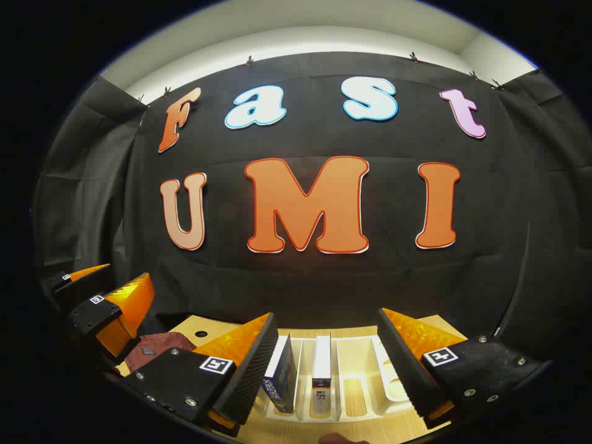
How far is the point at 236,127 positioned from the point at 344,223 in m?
0.494

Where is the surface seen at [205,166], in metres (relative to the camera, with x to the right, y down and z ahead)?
(-0.307, -0.210, 0.598)

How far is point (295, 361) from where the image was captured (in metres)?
0.374

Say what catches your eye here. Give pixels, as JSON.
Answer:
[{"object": "soft schoolbag", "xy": [159, 345]}, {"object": "stiff upright books", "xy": [282, 374]}]

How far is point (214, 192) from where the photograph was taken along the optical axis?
23.33 inches

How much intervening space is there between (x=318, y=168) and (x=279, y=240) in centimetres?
25.6

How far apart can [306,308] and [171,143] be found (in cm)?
88.5

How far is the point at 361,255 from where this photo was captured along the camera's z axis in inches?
21.42

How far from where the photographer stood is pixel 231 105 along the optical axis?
1.948ft

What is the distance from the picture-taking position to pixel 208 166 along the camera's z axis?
59.5 cm

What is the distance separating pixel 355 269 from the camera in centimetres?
56.1

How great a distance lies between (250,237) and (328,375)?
18.39 inches

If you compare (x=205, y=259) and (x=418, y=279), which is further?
(x=205, y=259)

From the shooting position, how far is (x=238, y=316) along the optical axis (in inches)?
27.05

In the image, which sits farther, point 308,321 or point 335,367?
point 308,321

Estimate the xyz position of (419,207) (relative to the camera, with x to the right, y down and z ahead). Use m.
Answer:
(0.352, -0.050, 0.495)

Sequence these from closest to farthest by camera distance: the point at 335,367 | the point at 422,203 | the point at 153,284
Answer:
the point at 335,367 < the point at 422,203 < the point at 153,284

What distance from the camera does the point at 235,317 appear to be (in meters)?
0.695
